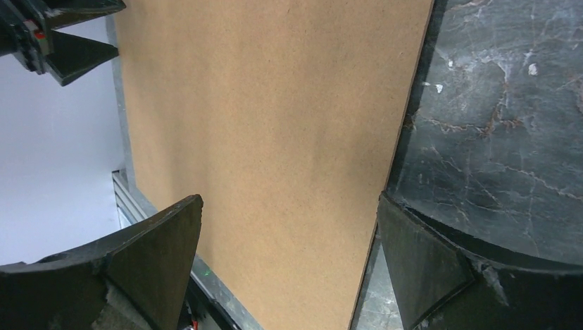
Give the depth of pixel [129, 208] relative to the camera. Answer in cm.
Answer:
54.2 cm.
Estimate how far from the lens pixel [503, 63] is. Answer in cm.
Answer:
11.0 cm.
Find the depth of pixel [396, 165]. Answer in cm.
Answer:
14.9 cm.
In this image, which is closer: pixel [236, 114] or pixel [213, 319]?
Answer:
Pixel [236, 114].
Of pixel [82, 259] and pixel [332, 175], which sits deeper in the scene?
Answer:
Pixel [332, 175].
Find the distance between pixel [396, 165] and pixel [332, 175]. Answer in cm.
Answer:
4.2 cm.
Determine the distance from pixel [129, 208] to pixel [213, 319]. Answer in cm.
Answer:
29.4 cm.
